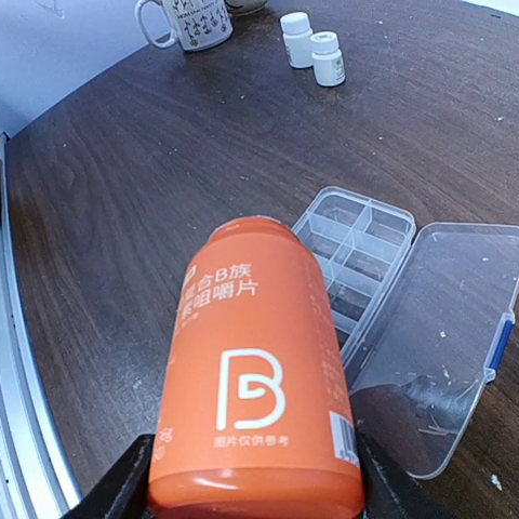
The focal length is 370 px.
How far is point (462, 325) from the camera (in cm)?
17.1
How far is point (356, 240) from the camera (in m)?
0.202
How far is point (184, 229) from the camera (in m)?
0.268
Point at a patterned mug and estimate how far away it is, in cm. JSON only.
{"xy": [199, 22], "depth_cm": 43.6}
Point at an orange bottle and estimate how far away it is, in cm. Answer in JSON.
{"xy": [255, 435], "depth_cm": 6.6}
